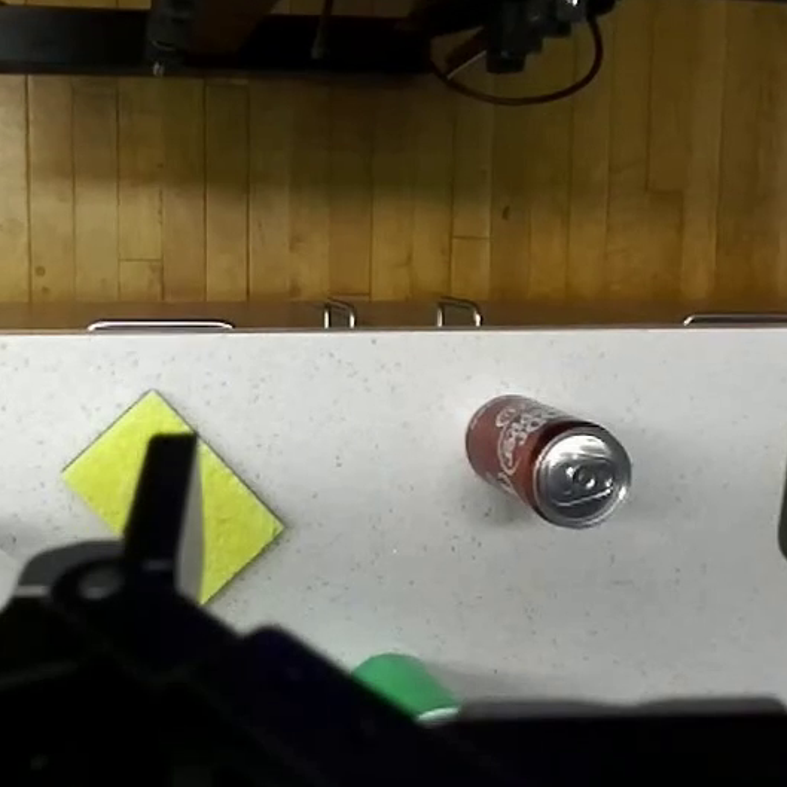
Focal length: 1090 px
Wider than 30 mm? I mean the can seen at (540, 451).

Yep.

